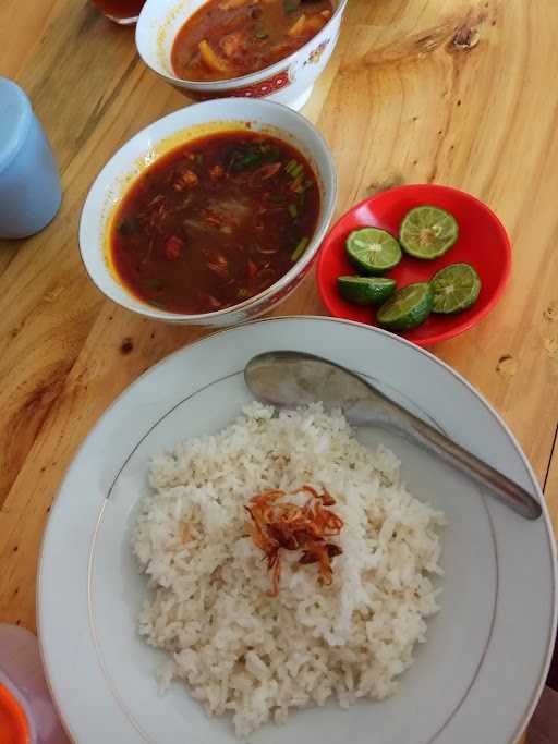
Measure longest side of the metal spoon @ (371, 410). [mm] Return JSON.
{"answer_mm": 163}
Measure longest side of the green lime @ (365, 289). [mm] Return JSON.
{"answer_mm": 30}
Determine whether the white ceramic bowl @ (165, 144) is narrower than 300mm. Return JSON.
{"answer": true}
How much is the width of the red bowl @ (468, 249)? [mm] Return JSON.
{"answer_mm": 103}
